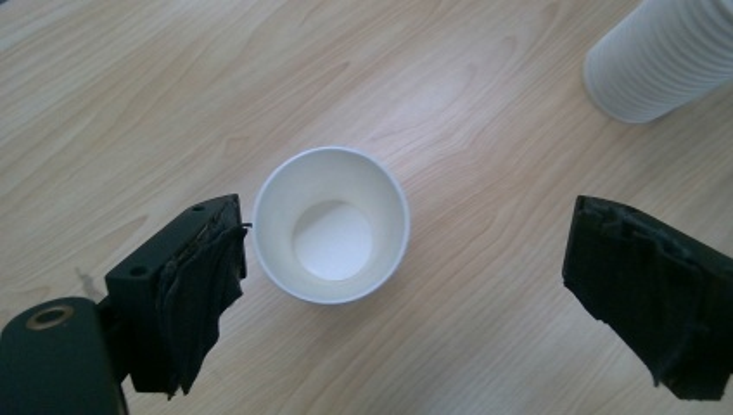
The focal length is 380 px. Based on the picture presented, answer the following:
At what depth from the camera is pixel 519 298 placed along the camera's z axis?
0.25m

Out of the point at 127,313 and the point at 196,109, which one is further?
the point at 196,109

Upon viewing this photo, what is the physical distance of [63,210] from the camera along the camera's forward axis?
243mm

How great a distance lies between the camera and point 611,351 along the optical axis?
0.25 metres

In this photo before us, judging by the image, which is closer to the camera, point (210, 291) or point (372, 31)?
point (210, 291)

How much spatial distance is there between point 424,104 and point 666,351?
0.23 metres

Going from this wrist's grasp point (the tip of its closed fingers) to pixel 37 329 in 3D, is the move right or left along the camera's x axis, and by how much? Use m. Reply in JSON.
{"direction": "left", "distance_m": 0.062}

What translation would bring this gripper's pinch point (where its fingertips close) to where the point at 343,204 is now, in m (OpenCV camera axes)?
(-0.025, -0.008, 0.143)

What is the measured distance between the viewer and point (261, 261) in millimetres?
166

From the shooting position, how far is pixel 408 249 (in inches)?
9.91

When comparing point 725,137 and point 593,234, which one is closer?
point 593,234

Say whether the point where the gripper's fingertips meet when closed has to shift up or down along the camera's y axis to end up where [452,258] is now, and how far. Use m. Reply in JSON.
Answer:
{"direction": "down", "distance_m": 0.028}

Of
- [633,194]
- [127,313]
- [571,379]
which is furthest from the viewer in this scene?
[633,194]

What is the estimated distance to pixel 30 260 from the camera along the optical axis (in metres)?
0.23

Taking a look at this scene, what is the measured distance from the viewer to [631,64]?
0.24 meters

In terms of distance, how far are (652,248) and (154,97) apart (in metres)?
0.29

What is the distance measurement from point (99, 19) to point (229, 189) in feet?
0.54

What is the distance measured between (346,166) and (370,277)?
5.8cm

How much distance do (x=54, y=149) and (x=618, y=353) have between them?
15.80 inches

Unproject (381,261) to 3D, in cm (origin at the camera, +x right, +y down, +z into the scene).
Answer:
(0.9, 3.0, 20.2)

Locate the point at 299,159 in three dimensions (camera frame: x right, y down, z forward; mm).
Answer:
(-31, -22, 179)

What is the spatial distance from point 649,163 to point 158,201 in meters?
0.35

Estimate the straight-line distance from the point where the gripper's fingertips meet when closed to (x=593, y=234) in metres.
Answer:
0.05

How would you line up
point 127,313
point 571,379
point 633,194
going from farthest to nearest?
point 633,194, point 571,379, point 127,313

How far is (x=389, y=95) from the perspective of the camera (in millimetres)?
274

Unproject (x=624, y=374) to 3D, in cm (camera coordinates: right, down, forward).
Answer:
(17.1, 11.0, 24.3)

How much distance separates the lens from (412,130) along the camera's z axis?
0.27 meters
